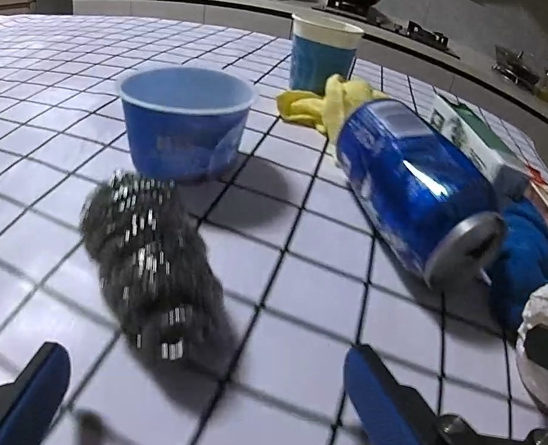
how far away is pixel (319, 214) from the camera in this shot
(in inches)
Around 8in
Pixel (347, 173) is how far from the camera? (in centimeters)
Around 22cm
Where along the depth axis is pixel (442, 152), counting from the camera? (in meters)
Around 0.18m
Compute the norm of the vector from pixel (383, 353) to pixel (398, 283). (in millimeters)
Around 46mm
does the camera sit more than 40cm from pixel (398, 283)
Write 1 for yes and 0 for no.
0
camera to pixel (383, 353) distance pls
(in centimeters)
Around 15cm
